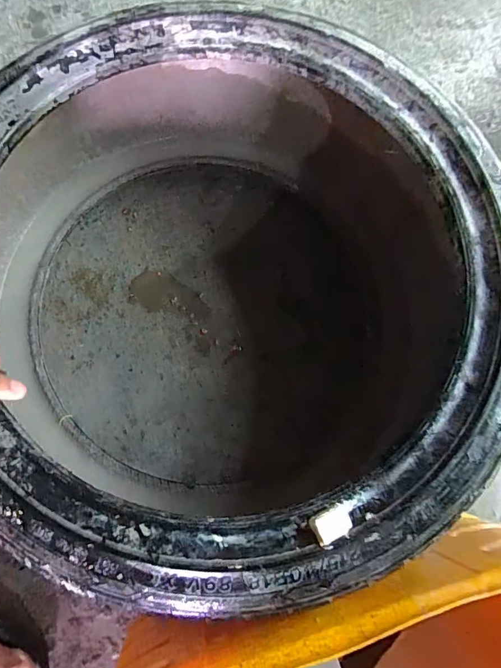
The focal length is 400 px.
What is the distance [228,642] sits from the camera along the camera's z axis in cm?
31.5

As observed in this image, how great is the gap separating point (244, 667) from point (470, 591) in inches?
6.68

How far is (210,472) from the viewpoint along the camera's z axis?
1.681ft

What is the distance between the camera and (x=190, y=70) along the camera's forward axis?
501 millimetres

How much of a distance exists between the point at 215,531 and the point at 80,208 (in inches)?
18.69

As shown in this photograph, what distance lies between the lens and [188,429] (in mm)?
534

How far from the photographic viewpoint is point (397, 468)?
1.106 ft

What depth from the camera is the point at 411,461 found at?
34.1cm

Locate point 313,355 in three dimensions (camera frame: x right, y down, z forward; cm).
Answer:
(7.7, 2.8, 55.3)

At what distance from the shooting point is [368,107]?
423mm

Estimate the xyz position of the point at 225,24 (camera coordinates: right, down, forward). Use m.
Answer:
(-0.030, -0.321, 0.404)

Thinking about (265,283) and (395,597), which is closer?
(395,597)

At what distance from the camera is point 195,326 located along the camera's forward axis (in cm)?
56.4

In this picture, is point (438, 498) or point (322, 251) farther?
point (322, 251)

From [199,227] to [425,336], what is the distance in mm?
339

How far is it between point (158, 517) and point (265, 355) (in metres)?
0.295

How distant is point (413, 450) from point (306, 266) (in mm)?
311

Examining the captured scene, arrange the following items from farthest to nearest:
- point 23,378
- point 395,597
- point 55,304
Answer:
point 55,304, point 23,378, point 395,597

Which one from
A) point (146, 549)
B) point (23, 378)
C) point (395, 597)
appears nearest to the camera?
point (146, 549)

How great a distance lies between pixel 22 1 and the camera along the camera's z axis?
664mm

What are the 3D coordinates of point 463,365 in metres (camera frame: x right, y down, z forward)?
(0.173, 0.026, 0.367)

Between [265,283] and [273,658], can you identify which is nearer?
[273,658]

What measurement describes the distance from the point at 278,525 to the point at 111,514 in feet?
0.418
